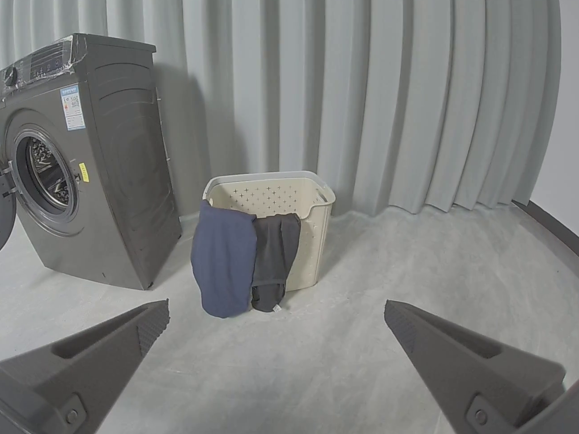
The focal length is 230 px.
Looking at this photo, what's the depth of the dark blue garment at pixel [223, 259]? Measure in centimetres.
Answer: 59.8 centimetres.
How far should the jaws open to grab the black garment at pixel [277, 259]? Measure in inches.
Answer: 4.3 inches.
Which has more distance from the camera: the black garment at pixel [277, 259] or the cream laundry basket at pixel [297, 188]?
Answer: The cream laundry basket.
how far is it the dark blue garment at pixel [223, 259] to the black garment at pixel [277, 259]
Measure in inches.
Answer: 5.8 inches.
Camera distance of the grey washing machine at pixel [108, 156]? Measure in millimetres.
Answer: 564 millimetres.
